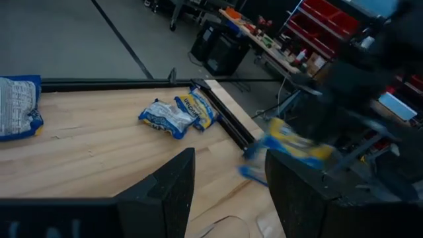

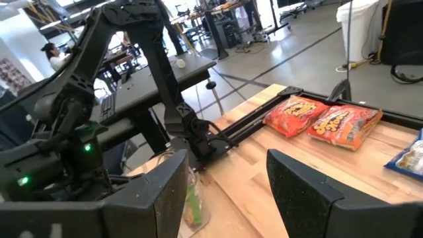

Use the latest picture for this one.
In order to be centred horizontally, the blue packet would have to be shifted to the left.
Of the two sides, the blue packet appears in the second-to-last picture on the left.
